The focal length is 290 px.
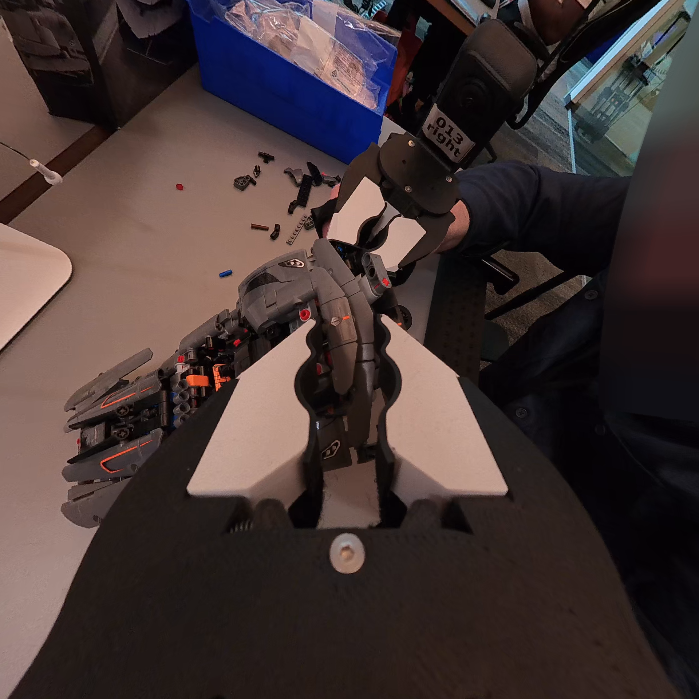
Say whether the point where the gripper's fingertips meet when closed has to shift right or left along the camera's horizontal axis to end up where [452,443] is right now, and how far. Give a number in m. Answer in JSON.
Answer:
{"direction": "right", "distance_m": 0.025}

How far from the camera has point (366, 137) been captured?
0.47m

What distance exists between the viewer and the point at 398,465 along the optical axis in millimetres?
69

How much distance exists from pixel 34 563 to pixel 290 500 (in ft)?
1.02

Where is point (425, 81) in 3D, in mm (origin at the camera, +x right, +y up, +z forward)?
(431, 1513, 1658)

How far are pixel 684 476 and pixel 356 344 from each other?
370 millimetres

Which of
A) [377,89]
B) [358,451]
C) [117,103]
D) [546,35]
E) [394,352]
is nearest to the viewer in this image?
[394,352]

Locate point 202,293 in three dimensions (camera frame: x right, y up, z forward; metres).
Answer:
(-0.177, 0.067, 0.353)

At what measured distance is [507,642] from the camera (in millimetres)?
40

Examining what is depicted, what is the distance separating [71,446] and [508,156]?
305.5cm

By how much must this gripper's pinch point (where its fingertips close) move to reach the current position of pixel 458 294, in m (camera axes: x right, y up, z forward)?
(0.186, 0.078, 0.348)

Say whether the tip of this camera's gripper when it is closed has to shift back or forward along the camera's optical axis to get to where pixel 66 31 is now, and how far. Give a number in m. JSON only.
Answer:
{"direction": "forward", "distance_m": 0.139}

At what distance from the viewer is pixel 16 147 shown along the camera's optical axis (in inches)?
12.86

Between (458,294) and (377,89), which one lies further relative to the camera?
(377,89)

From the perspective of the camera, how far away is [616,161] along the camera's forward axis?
3.33m

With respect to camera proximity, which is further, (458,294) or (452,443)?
(458,294)

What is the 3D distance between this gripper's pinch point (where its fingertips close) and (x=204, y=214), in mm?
345

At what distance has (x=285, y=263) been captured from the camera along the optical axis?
0.562 ft

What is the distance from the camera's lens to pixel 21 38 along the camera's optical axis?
0.949ft

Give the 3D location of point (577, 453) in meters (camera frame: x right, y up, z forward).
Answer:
(0.284, -0.129, 0.366)

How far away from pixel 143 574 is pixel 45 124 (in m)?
0.54

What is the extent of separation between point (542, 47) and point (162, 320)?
2.01 meters

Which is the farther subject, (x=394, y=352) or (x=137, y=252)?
(x=137, y=252)

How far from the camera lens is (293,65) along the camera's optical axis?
39.8 centimetres

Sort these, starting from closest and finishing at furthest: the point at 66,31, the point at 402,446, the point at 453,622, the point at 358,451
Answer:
the point at 453,622 → the point at 402,446 → the point at 358,451 → the point at 66,31

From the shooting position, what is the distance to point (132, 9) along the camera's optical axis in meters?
0.33

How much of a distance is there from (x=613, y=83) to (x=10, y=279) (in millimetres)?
5137
